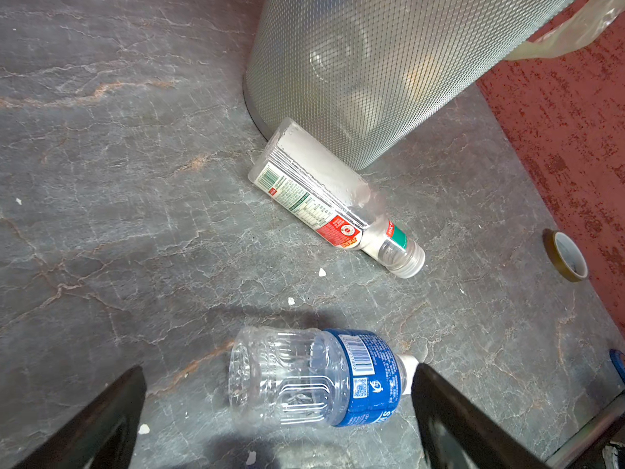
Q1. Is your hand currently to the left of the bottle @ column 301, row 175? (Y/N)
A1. Y

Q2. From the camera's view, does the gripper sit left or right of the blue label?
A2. left

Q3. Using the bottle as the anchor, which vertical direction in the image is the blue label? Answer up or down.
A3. down

